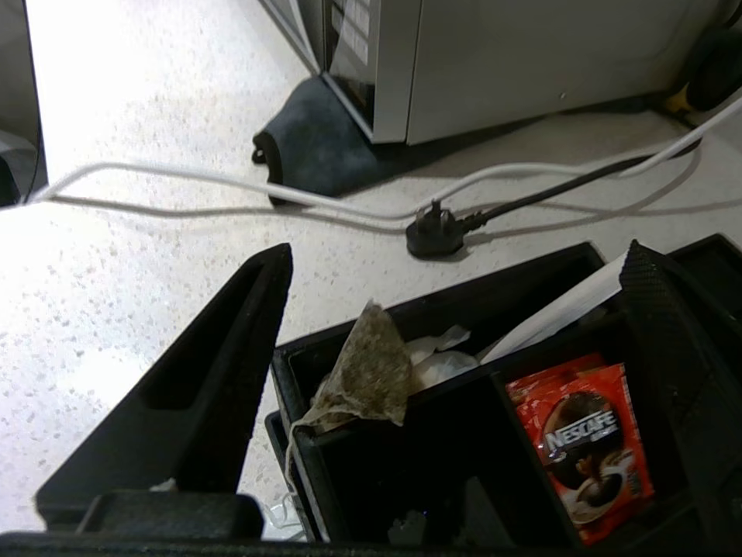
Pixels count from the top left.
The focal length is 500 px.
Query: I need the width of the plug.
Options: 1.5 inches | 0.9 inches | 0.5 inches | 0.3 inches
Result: 1.5 inches
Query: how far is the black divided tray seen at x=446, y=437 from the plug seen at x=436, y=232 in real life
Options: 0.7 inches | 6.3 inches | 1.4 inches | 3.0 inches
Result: 6.3 inches
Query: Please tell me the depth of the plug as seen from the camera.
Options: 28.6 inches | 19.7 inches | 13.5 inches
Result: 13.5 inches
